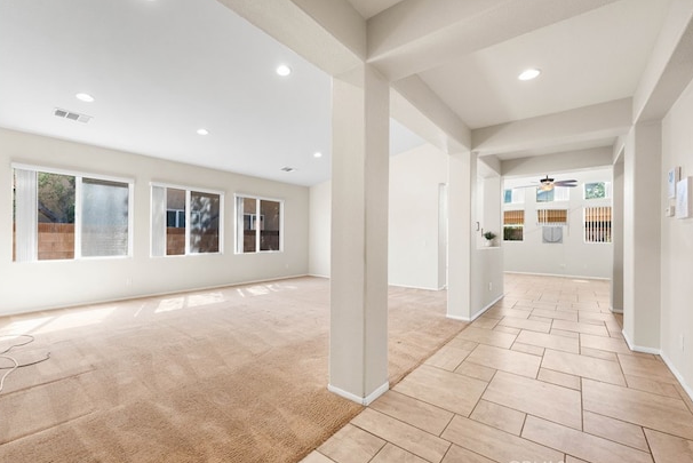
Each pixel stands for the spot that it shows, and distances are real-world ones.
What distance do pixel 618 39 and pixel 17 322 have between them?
7.23 meters

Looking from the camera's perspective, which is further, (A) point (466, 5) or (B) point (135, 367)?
(B) point (135, 367)

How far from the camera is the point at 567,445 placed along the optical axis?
1655 mm

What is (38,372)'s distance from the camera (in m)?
2.61

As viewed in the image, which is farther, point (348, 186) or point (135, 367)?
point (135, 367)

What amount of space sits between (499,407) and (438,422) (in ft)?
1.64

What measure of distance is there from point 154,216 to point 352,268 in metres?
5.24

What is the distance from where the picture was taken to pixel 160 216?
5.83 m

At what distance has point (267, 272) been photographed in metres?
7.71

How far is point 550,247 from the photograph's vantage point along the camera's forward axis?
8328 mm

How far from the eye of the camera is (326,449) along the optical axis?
1.65 m

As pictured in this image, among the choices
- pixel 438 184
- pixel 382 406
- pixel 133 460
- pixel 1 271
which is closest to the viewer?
pixel 133 460

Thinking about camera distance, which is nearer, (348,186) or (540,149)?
(348,186)

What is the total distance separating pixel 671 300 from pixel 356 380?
2.88 metres

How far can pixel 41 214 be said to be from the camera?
15.3 feet

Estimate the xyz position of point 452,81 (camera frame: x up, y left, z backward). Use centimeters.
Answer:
(147, -104, -286)

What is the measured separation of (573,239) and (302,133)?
7.88m

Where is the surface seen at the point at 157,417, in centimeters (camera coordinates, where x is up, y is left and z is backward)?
(-124, 126, -196)

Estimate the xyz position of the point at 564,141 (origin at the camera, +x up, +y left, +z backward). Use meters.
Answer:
(1.12, -2.71, -3.58)

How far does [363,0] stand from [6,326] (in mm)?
5630

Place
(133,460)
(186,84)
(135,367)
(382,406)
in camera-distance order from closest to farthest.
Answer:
(133,460) → (382,406) → (135,367) → (186,84)

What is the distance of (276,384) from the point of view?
236 centimetres

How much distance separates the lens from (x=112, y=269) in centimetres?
523
